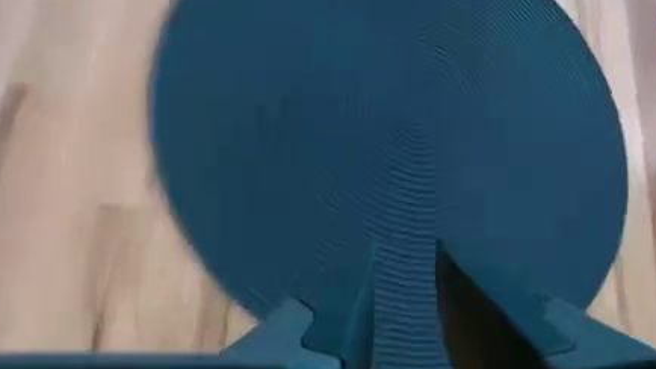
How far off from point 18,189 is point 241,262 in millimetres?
133

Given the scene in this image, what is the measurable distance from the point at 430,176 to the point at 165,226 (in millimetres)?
183

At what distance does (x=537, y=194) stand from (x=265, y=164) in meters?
0.212

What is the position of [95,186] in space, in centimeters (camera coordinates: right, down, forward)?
(-13.8, 0.1, 30.5)

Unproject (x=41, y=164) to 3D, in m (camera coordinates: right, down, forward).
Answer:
(-0.169, -0.012, 0.302)

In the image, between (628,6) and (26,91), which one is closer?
(26,91)

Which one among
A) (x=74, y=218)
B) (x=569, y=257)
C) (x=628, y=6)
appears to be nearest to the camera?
(x=74, y=218)

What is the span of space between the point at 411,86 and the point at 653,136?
0.782 feet

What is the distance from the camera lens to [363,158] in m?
0.348

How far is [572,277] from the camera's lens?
14.21 inches

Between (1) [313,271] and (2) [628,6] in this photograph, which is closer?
(1) [313,271]

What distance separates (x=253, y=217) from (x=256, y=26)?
14.0 centimetres

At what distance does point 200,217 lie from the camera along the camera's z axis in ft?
1.028

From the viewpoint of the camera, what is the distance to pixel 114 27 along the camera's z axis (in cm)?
33.4

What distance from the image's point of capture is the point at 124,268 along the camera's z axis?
296mm

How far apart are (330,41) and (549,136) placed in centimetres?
19.5

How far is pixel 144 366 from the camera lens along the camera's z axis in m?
0.035

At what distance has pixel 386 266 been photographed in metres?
0.086

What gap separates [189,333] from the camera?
294mm

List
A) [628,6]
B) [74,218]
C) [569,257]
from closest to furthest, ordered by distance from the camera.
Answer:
[74,218]
[569,257]
[628,6]

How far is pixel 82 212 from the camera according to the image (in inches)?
11.77

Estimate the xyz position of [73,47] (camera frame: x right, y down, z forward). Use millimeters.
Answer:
(-163, -88, 325)

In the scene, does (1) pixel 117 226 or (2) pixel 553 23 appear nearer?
(1) pixel 117 226
